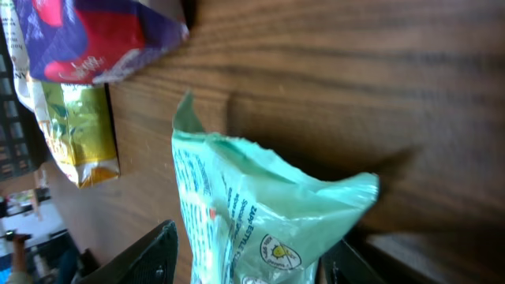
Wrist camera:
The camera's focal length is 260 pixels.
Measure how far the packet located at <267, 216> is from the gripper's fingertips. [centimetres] About 3cm
